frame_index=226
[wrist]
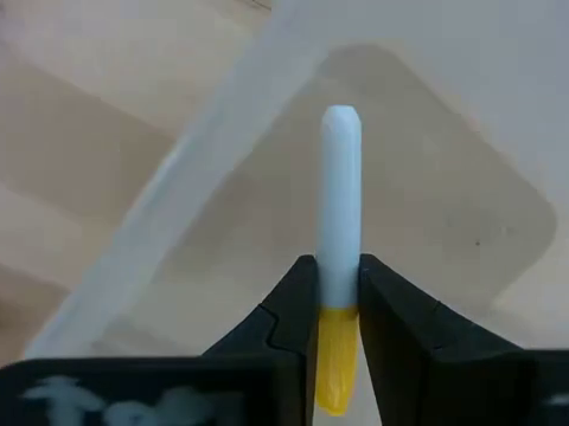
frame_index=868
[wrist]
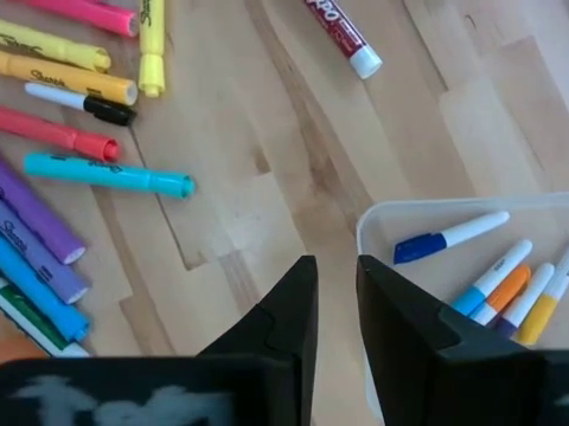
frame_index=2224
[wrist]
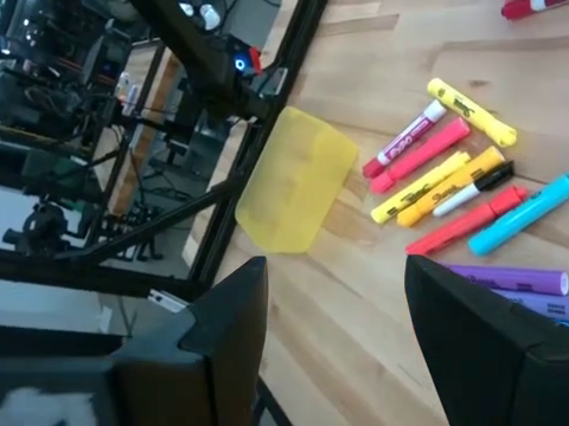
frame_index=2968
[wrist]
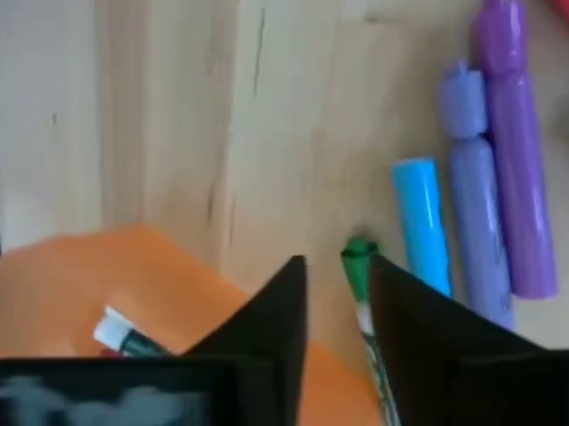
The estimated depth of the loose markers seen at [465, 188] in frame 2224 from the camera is 0.354 m.
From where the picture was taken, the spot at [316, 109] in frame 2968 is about 0.173 m away.
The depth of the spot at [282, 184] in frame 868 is 0.286 m.
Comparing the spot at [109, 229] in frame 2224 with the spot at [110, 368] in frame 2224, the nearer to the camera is the spot at [110, 368] in frame 2224.
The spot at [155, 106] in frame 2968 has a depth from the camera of 0.192 m.
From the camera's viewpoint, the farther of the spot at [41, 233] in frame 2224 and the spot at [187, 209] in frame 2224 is the spot at [41, 233] in frame 2224.
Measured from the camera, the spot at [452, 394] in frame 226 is 0.051 m away.
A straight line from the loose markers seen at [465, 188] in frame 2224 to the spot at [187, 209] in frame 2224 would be 0.462 m long.
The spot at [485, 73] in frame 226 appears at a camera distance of 0.124 m.
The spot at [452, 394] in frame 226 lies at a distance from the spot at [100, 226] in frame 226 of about 0.133 m.
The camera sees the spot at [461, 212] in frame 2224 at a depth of 0.362 m.
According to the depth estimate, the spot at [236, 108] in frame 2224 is 0.652 m from the camera.
